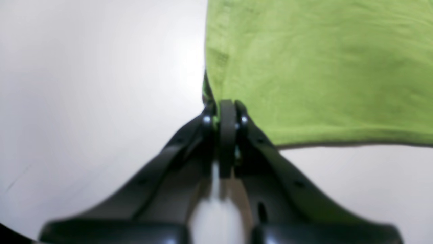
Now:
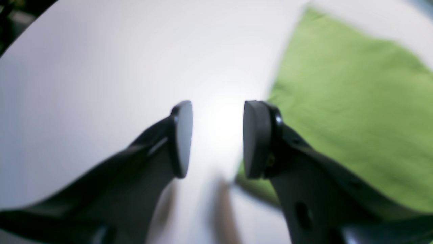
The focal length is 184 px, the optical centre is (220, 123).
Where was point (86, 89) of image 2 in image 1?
out of view
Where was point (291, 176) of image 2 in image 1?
on the gripper
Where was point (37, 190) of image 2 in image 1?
out of view
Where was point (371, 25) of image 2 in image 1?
out of view
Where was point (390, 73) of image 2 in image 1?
out of view
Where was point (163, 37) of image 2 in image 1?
out of view
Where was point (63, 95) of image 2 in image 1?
out of view
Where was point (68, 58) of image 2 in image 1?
out of view
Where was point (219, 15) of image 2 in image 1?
out of view
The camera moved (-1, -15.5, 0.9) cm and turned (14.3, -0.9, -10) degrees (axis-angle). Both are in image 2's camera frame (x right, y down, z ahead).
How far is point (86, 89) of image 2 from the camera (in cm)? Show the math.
Match in image 1: out of view, so can't triangulate
Depth ~ 20.8 cm
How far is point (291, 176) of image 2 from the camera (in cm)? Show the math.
Match in image 1: it moves with the camera, so can't triangulate
Depth ~ 8.1 cm
